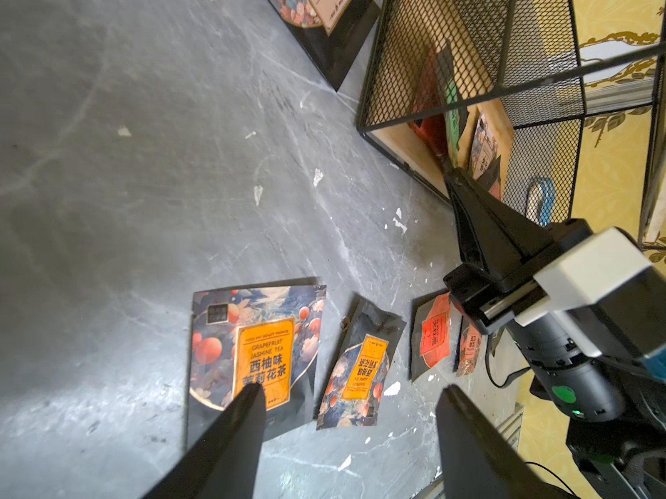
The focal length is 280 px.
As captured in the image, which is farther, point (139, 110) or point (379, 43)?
point (379, 43)

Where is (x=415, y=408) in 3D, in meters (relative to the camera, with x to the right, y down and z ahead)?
(0.091, 0.162, 0.303)

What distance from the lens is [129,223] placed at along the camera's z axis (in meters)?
0.12

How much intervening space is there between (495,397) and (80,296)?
0.62 m

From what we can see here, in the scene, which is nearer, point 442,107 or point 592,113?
point 442,107

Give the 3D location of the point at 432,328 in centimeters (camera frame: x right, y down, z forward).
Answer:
(11.0, 8.1, 30.1)

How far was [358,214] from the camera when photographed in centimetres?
21.1

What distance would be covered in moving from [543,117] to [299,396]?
437 millimetres

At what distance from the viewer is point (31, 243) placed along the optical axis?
0.336 ft

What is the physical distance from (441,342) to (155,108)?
0.32 metres

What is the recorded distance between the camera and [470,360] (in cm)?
39.2

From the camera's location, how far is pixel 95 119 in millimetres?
109

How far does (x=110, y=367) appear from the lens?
121 mm

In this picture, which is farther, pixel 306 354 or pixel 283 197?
pixel 306 354

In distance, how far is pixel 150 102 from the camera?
0.12 metres

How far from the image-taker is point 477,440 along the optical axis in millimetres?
67

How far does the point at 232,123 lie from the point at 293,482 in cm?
21.6

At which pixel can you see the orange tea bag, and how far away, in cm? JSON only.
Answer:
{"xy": [256, 346], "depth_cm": 16.2}
